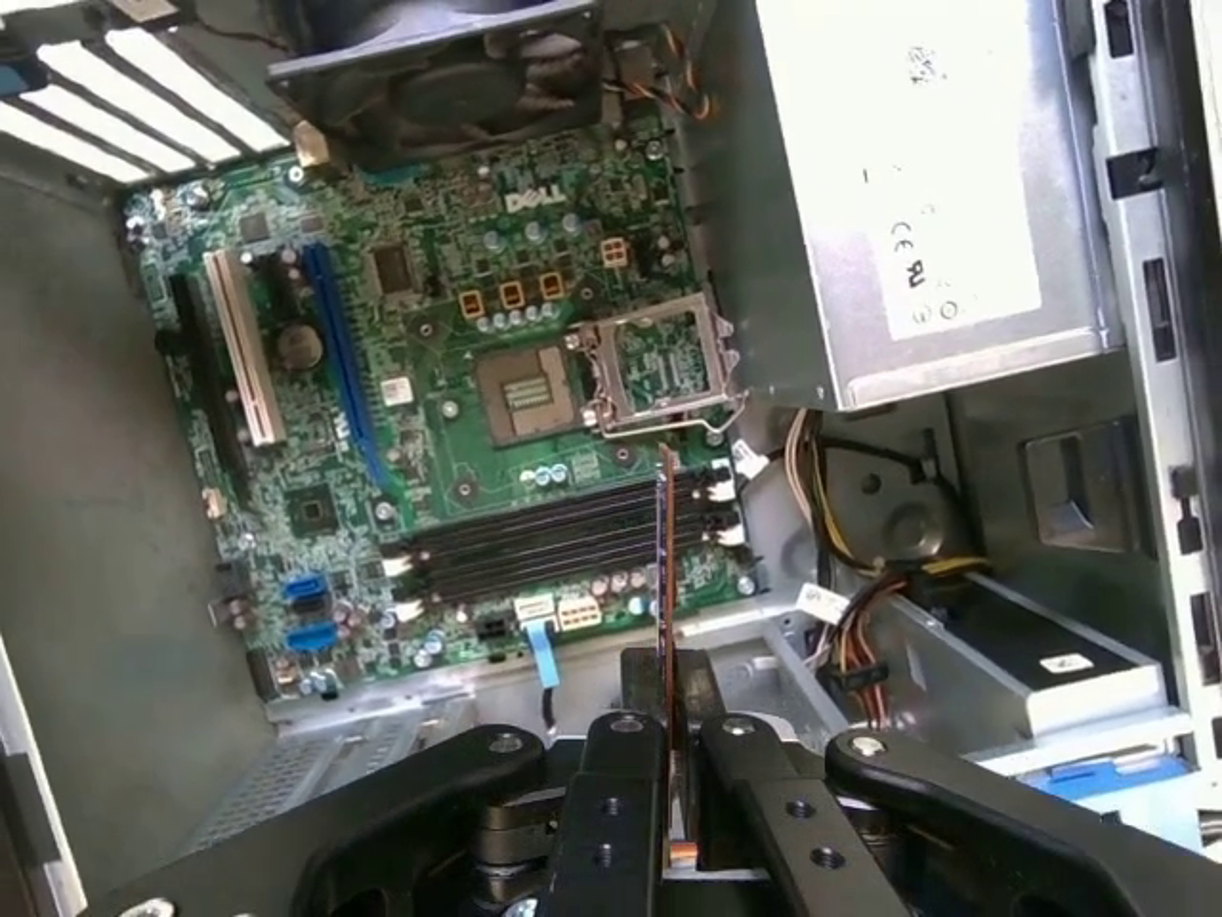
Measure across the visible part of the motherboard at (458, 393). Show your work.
Real size ≈ 25.1 cm
Edge pixels: (192, 453), (729, 333)
Apparent size = √((729 - 192)² + (453 - 333)²) = 550 px
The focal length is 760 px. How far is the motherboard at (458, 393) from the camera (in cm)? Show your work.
Depth = focal length · real size / apparent size = 760 · 25.1 / 550 = 34.7 cm
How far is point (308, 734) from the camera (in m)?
0.37
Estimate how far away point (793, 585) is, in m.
0.37
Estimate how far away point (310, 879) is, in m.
0.08
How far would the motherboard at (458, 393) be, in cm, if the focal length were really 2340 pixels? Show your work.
Depth = focal length · real size / apparent size = 2340 · 25.1 / 550 = 106.8 cm
